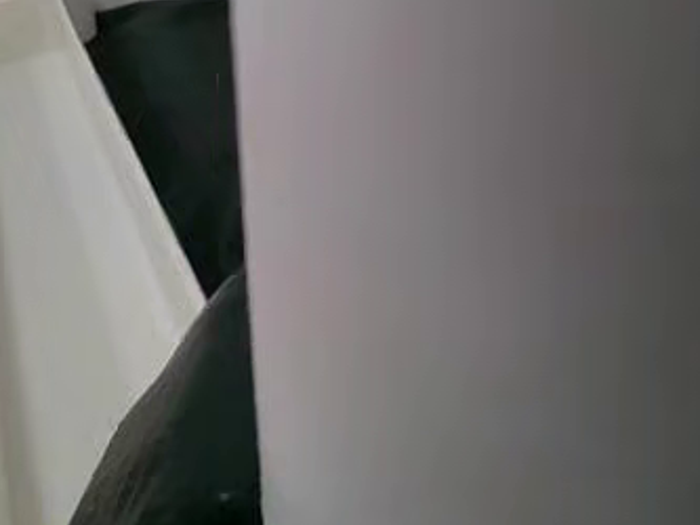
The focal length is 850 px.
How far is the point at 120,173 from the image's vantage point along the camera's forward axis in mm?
289

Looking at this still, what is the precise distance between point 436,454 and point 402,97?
2.6cm

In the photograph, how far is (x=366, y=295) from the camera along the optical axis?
61mm

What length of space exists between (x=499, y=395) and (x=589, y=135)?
1.9cm

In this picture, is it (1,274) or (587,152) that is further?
(1,274)

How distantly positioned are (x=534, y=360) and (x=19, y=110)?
1.032 ft

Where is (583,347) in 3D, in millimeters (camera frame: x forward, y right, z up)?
(56, 15, -6)

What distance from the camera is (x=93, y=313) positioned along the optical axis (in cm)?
23.3

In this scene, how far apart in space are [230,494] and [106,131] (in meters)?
0.267

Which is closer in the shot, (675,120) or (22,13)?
(675,120)

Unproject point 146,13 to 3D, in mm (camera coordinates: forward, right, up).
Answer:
(463, -112, 137)

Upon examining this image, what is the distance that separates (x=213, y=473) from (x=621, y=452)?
0.031 meters

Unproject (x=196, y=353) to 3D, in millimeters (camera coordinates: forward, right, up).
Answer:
(75, -13, -8)

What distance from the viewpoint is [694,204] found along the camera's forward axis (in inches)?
2.00

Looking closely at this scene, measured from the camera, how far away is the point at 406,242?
0.190ft

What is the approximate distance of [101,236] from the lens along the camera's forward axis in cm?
26.1

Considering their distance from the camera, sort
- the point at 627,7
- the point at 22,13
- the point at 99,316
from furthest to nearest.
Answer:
the point at 22,13 > the point at 99,316 > the point at 627,7

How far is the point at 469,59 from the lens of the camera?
5.2 cm

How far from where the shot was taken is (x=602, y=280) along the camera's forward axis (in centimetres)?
5.4

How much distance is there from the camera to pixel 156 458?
0.225 ft

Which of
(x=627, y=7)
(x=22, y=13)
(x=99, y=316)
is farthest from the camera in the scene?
(x=22, y=13)

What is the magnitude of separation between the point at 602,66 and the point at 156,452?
0.146 ft

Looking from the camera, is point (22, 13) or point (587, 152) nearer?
point (587, 152)
